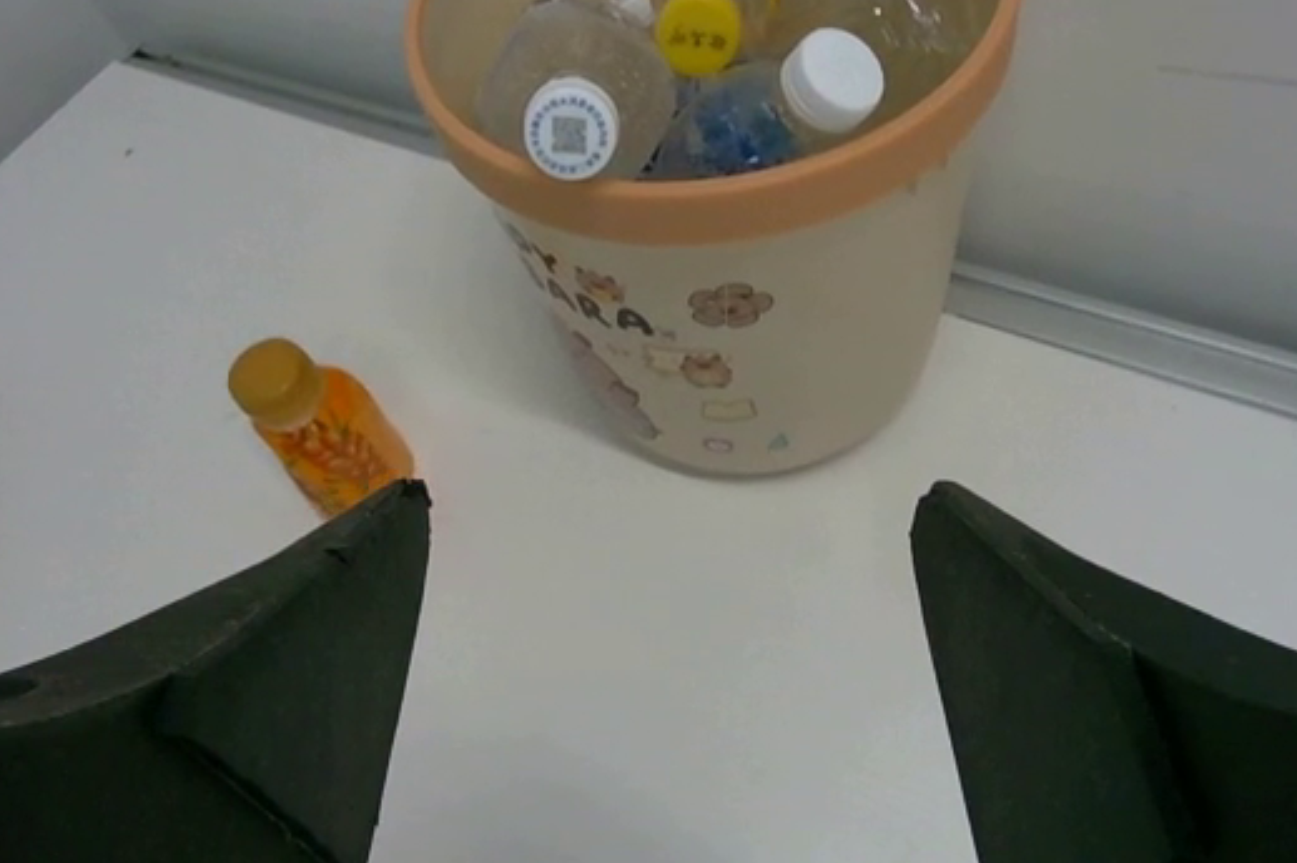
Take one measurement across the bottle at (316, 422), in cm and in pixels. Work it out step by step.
True size ≈ 5.3 cm
Edges: (276, 453), (362, 387)
Size in the image = √((362 - 276)² + (453 - 387)²) = 108 px
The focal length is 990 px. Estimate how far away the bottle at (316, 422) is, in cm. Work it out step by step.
Distance from the camera = focal length · true size / size in the image = 990 · 5.3 / 108 = 48.6 cm
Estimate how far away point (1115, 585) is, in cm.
10.1
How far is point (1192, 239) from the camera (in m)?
0.55
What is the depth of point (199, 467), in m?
0.59
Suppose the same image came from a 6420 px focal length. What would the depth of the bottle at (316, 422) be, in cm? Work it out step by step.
Distance from the camera = focal length · true size / size in the image = 6420 · 5.3 / 108 = 315.1 cm
